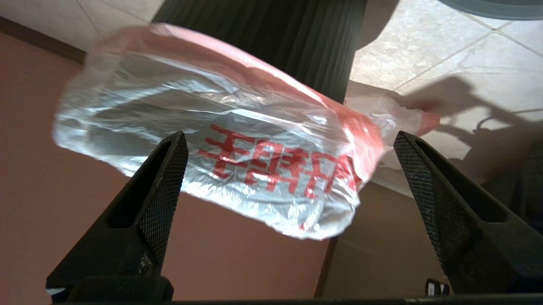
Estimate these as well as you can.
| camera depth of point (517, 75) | 0.348m. |
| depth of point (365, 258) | 0.905m. |
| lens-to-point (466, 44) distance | 0.332m. |
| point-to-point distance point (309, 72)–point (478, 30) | 0.238m. |
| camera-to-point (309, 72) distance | 0.216m. |
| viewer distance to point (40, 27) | 0.701m. |
